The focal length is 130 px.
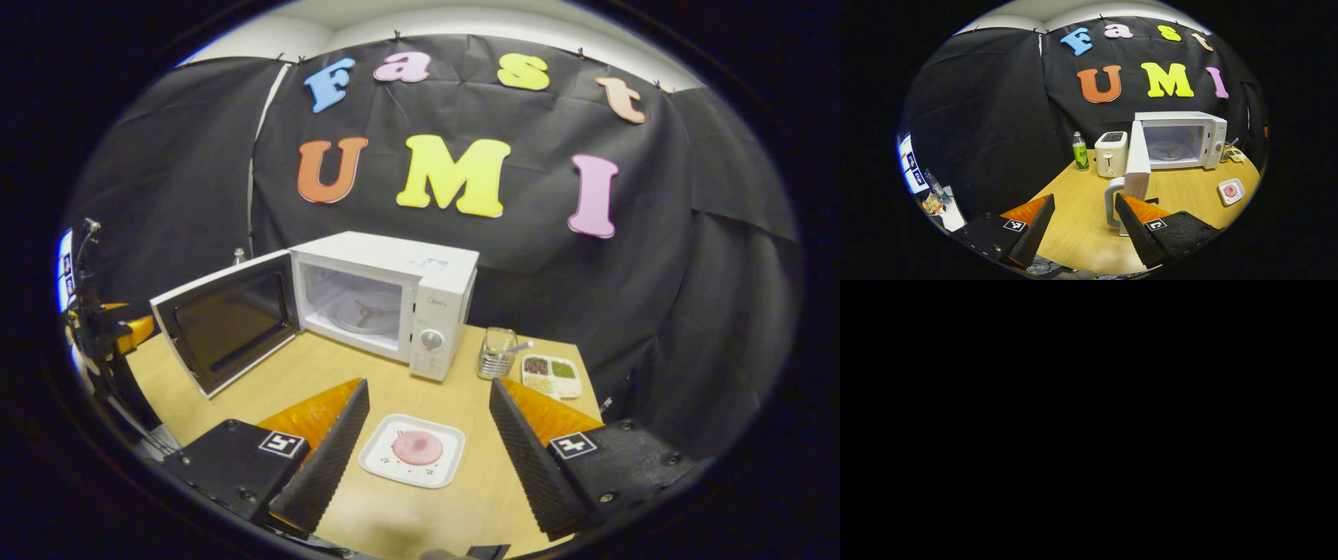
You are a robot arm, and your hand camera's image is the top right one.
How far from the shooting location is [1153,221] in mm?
69

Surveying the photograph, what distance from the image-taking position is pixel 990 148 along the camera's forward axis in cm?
54.9

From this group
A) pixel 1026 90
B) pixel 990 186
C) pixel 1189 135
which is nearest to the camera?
pixel 1189 135

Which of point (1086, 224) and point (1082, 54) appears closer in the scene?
point (1086, 224)

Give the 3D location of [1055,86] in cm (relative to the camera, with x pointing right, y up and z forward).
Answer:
(-23.6, 45.5, 79.1)

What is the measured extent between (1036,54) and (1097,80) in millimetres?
557

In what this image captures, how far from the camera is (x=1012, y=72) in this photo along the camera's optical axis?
1.873ft

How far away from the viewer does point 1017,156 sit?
68.4 cm

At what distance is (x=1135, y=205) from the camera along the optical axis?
0.107m

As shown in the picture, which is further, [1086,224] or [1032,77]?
[1032,77]

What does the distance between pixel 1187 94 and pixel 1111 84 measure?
0.545 m

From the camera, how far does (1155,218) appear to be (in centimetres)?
7.7

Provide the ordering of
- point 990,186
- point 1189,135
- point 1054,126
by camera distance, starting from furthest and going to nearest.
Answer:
point 1054,126 → point 990,186 → point 1189,135

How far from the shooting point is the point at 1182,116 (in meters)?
0.389

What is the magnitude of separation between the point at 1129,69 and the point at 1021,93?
0.722 m

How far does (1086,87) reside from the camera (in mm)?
771

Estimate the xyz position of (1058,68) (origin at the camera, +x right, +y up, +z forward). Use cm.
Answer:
(-22.1, 62.5, 75.4)

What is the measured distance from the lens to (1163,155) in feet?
1.596

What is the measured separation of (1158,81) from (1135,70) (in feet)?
0.551

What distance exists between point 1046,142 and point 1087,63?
27.87 inches

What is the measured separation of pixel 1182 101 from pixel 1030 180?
3.900 ft

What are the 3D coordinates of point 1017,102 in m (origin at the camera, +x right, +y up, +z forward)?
(-0.445, 0.279, 0.649)

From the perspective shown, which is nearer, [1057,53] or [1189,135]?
[1189,135]
